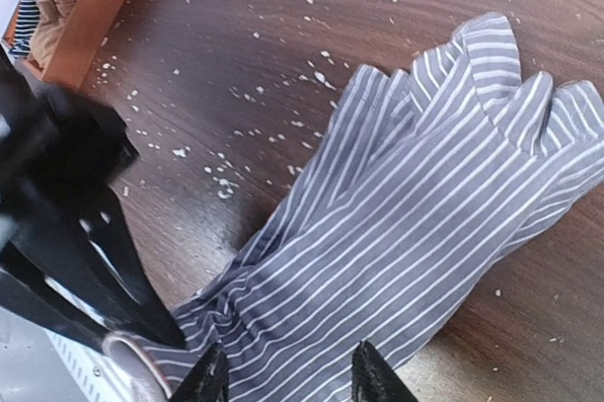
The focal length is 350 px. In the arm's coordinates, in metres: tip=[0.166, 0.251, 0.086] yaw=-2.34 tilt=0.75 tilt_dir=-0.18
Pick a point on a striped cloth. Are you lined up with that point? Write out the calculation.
Striped cloth: at (449, 161)
Where the gripper would land if lowered vertically: (343, 323)
Error right in the picture ≈ 0.048 m
Error up in the picture ≈ 0.064 m
Picture right, in the arm's axes = (cos(yaw), sin(yaw)) = (cos(-2.34), sin(-2.34)) = (-0.696, -0.718)
Picture up, in the arm's axes = (-sin(yaw), cos(yaw)) = (0.718, -0.696)
Move = error right * picture right + error up * picture up = 0.048 * (-0.696, -0.718) + 0.064 * (0.718, -0.696) = (0.013, -0.079) m
New position = tip + move = (0.166, 0.251) + (0.013, -0.079) = (0.179, 0.172) m
Length of the move = sqrt(0.013^2 + (-0.079)^2) = 0.080 m
Lined up (within 0.02 m)? 0.080 >= 0.02, so no
